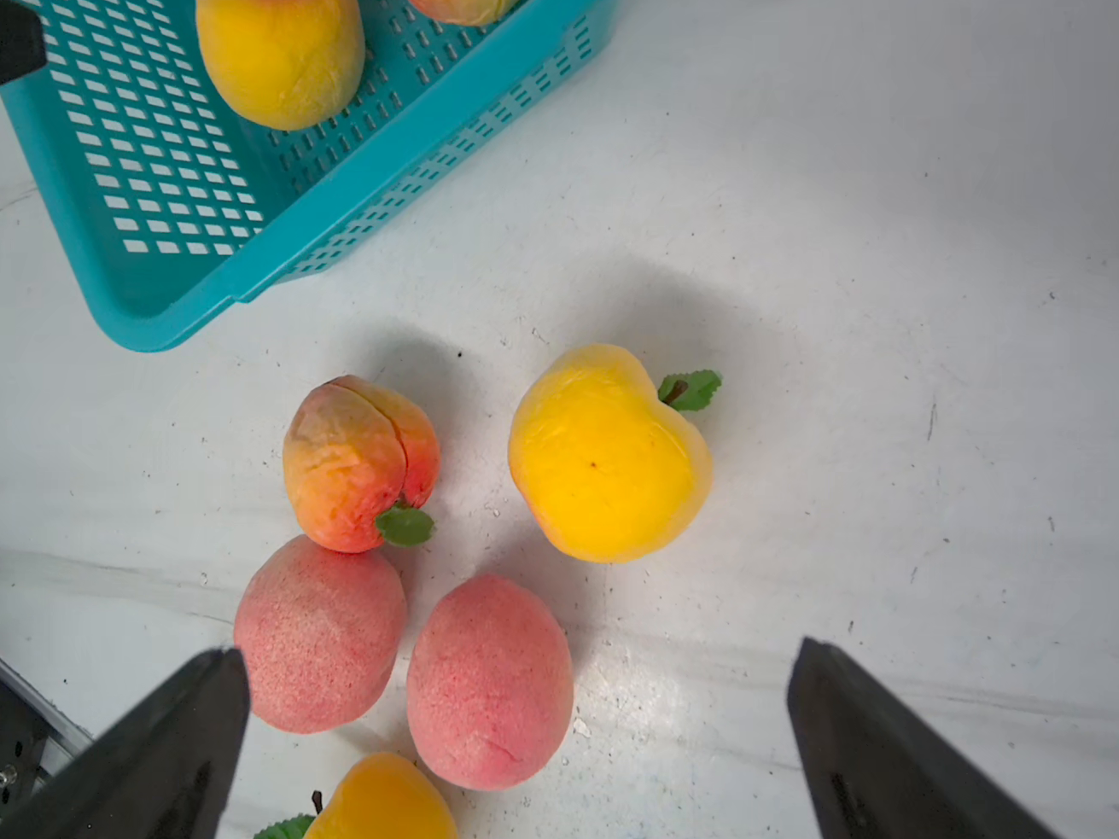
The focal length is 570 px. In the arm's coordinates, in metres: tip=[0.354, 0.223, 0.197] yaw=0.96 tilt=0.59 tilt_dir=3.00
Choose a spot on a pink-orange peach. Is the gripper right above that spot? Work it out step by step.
Pink-orange peach: at (321, 609)
Spot straight below the gripper: (606, 528)
Gap right in the image: about -0.122 m
Gap up in the image: about -0.042 m
Image right, in the arm's axes = (cos(yaw), sin(yaw)) = (cos(0.96), sin(0.96)) = (0.574, 0.819)
Image up, in the arm's axes = (-sin(yaw), cos(yaw)) = (-0.819, 0.574)
Move = gap right * image right + gap up * image up = -0.122 * (0.574, 0.819) + (-0.042) * (-0.819, 0.574) = (-0.036, -0.124) m
Goal = tip + move = (0.354, 0.223) + (-0.036, -0.124) = (0.318, 0.099) m
Length of the move = sqrt((-0.036)^2 + (-0.124)^2) = 0.129 m
Lined up (within 0.02 m)? 0.129 >= 0.02, so no
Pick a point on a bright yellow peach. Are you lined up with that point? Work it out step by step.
Bright yellow peach: at (281, 30)
Spot straight below the gripper: (606, 528)
Gap right in the image: about -0.137 m
Gap up in the image: about 0.186 m
Image right, in the arm's axes = (cos(yaw), sin(yaw)) = (cos(0.96), sin(0.96)) = (0.574, 0.819)
Image up, in the arm's axes = (-sin(yaw), cos(yaw)) = (-0.819, 0.574)
Move = gap right * image right + gap up * image up = -0.137 * (0.574, 0.819) + 0.186 * (-0.819, 0.574) = (-0.231, -0.005) m
Goal = tip + move = (0.354, 0.223) + (-0.231, -0.005) = (0.123, 0.218) m
Length of the move = sqrt((-0.231)^2 + (-0.005)^2) = 0.231 m
Lined up (within 0.02 m)? 0.231 >= 0.02, so no
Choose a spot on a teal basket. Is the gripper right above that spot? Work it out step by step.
Teal basket: at (195, 204)
Spot straight below the gripper: (606, 528)
Gap right in the image: about -0.201 m
Gap up in the image: about 0.128 m
Image right, in the arm's axes = (cos(yaw), sin(yaw)) = (cos(0.96), sin(0.96)) = (0.574, 0.819)
Image up, in the arm's axes = (-sin(yaw), cos(yaw)) = (-0.819, 0.574)
Move = gap right * image right + gap up * image up = -0.201 * (0.574, 0.819) + 0.128 * (-0.819, 0.574) = (-0.220, -0.091) m
Goal = tip + move = (0.354, 0.223) + (-0.220, -0.091) = (0.134, 0.132) m
Length of the move = sqrt((-0.220)^2 + (-0.091)^2) = 0.238 m
Lined up (within 0.02 m)? 0.238 >= 0.02, so no
